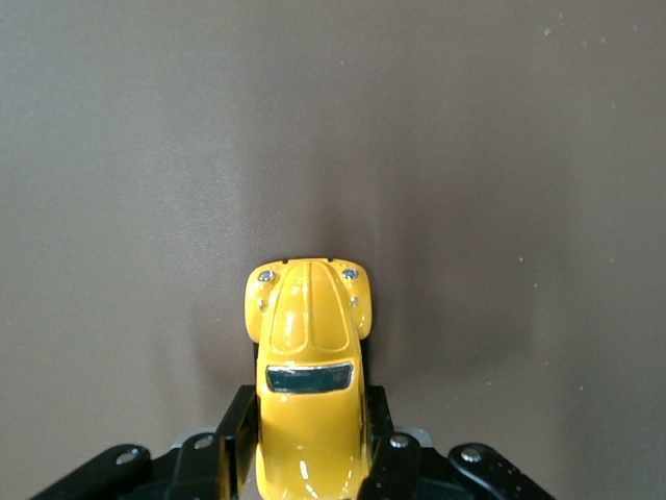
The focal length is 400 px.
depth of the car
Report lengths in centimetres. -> 13.8
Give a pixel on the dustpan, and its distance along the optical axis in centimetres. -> not visible
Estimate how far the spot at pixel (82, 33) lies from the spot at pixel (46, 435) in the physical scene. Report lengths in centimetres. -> 16.3
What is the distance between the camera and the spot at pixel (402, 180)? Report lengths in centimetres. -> 16.3
